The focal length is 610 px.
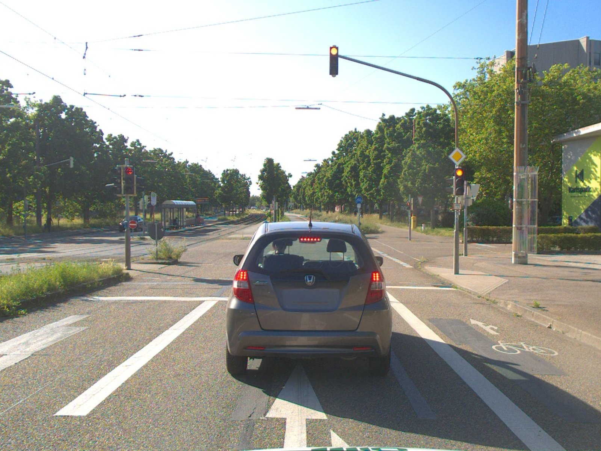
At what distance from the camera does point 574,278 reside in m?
16.4

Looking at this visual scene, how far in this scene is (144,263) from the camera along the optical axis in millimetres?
21826

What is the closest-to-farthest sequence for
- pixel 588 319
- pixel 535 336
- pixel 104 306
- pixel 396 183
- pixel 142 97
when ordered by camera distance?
pixel 535 336, pixel 588 319, pixel 104 306, pixel 142 97, pixel 396 183

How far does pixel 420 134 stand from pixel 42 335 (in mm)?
50048

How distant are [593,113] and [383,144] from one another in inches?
1128

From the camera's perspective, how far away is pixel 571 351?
7544 millimetres

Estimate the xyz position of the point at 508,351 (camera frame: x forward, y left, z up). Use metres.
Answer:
(7.41, -2.57, -1.49)

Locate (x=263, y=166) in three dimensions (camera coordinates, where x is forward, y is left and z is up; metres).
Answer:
(57.02, 3.42, 5.28)

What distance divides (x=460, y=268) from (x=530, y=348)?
13.1m

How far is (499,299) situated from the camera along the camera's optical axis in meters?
12.2

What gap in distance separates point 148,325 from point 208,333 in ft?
3.89

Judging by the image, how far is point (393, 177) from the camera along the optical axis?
6591cm

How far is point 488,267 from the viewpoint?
814 inches

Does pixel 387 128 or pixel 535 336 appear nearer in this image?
pixel 535 336

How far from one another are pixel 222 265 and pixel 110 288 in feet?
24.1

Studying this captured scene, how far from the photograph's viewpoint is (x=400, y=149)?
213ft

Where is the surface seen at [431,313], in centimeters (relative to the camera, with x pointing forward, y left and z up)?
(1054, -230, -147)

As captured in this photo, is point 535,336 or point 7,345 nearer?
point 7,345

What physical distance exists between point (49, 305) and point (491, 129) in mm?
49755

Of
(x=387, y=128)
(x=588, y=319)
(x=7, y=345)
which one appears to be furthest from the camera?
(x=387, y=128)

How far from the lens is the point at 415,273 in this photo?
19.3m

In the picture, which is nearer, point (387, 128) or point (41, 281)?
point (41, 281)

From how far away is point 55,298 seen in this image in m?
11.7
